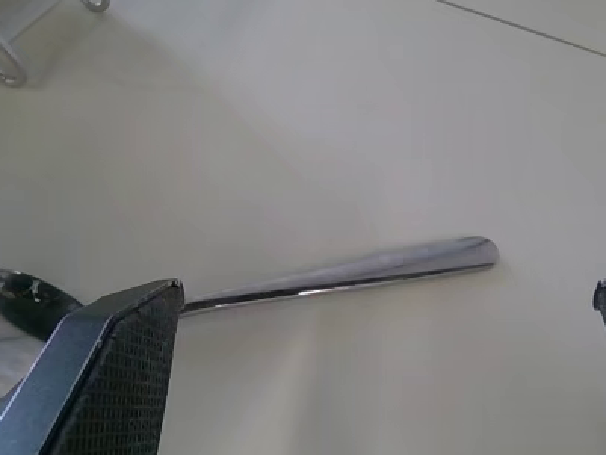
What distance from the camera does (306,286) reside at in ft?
0.60

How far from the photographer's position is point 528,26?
0.32 metres

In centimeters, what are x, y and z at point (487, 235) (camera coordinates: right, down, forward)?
(6.5, 0.3, 21.1)

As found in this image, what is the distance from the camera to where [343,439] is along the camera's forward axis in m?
0.16

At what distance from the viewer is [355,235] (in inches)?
7.94

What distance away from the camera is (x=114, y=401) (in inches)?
2.75

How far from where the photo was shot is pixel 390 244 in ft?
0.66

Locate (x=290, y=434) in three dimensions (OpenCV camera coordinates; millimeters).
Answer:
(-3, 55, 156)

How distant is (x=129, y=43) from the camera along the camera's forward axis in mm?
244

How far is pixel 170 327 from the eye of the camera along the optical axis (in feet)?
0.32

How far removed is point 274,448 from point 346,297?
5.3 cm

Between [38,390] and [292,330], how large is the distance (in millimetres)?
115

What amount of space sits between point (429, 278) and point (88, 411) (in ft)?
0.48

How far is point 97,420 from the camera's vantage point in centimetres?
6.5

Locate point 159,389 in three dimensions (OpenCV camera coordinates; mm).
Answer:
(-21, 24, 87)

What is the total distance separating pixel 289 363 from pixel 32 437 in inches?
4.50
